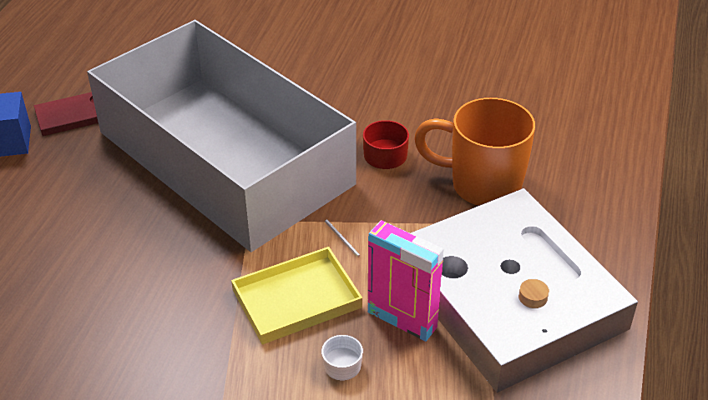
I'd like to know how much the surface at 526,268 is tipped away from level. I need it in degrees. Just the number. 0
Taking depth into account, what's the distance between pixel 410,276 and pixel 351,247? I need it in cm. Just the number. 12.7
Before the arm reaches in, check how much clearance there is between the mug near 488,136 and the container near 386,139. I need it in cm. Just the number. 1.6
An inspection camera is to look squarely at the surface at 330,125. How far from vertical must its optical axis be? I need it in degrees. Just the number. 90
